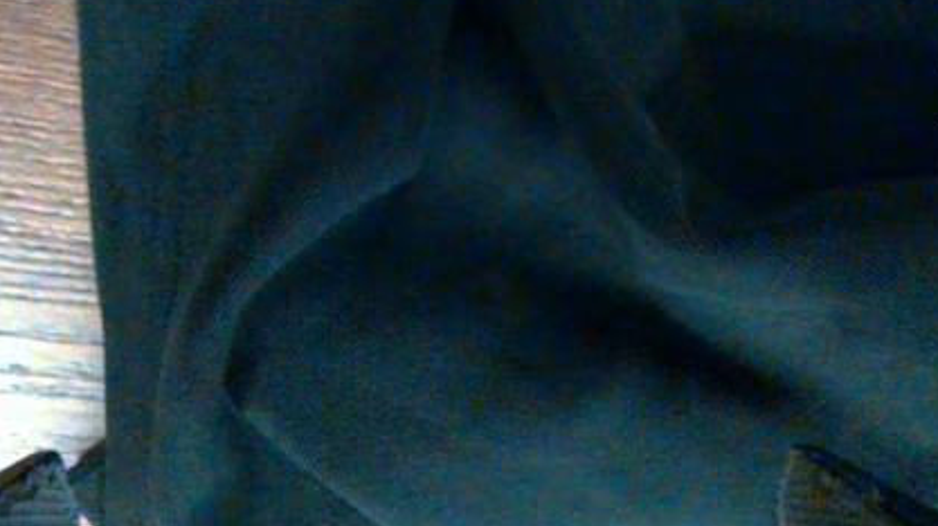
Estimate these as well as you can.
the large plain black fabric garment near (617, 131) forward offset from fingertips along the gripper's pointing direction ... 2.3 inches
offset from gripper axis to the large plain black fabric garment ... 1.4 inches right, 1.2 inches up
